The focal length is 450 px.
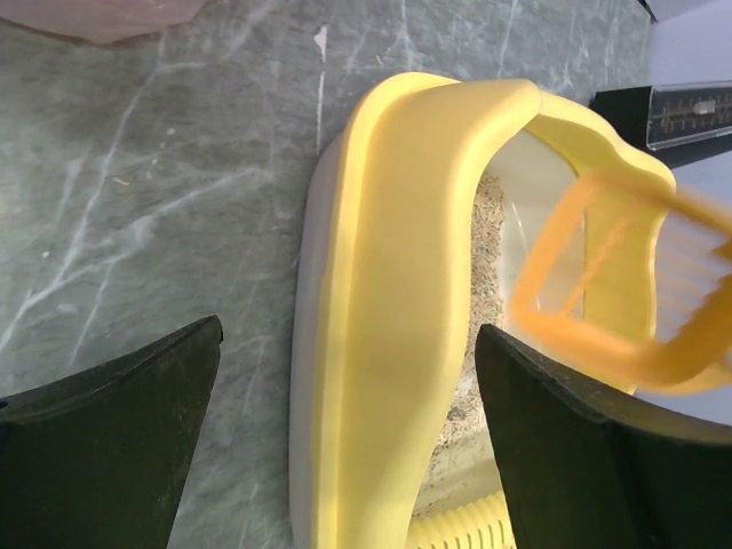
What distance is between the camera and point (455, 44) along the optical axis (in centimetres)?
41.6

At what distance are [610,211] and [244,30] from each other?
0.315 m

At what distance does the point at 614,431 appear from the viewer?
6.6 centimetres

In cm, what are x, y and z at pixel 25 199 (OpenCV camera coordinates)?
(-16.7, -3.8, 21.9)

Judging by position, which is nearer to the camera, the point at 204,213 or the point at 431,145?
the point at 431,145

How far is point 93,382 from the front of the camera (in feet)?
0.293

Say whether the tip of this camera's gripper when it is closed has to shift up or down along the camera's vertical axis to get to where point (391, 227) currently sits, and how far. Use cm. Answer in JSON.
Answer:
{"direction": "up", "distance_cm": 4.3}

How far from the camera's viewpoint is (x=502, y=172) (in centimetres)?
40.9

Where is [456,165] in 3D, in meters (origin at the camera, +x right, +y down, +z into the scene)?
(0.043, -0.051, 0.205)

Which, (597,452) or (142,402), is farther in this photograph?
(142,402)

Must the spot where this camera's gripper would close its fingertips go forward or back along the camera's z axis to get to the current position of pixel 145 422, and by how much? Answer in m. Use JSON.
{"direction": "back", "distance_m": 0.050}

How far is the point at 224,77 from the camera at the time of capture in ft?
0.921

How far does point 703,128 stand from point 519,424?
0.560 m

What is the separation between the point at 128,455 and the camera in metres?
0.093

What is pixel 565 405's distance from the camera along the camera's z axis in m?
0.082

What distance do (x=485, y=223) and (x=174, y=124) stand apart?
289mm

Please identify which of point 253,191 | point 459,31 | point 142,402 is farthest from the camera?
point 459,31

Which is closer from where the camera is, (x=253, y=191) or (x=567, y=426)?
(x=567, y=426)

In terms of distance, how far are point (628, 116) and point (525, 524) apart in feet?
1.905

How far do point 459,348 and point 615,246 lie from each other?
0.246 meters

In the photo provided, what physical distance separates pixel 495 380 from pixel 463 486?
348mm

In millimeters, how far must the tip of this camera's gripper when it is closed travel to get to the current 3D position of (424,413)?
84

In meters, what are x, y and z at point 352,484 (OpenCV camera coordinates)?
(-0.006, 0.107, 0.231)

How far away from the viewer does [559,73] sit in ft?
1.748

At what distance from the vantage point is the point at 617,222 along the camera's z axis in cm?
37.2

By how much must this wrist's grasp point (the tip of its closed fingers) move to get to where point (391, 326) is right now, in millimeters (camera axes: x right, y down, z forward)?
(20, 7, 75)

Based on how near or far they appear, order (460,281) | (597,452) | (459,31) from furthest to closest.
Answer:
(459,31) > (460,281) > (597,452)
